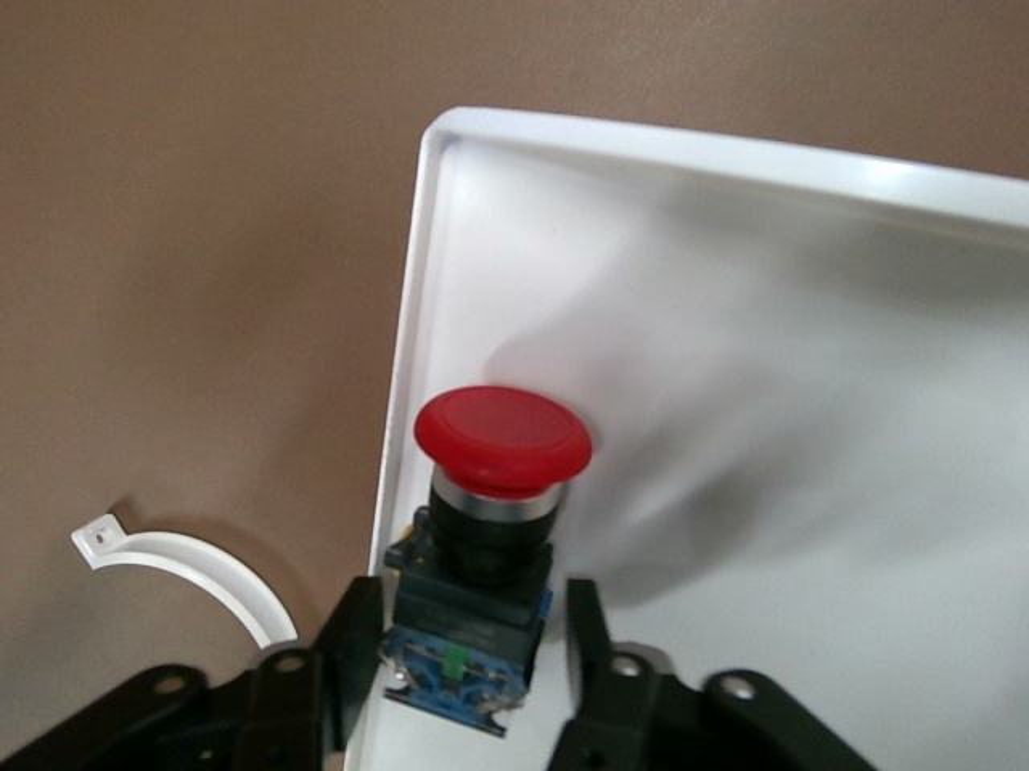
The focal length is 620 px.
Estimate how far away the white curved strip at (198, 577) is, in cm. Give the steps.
Physical span ≈ 13.5 cm
Edges: (86, 526), (292, 621)
Span in pixels = √((292 − 86)² + (621 − 526)²) = 227 px
Distance from the camera = focal length × physical span / span in pixels = 620 × 13.5 / 227 = 36.9 cm
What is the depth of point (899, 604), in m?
0.155
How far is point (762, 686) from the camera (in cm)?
10.6
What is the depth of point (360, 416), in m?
0.328
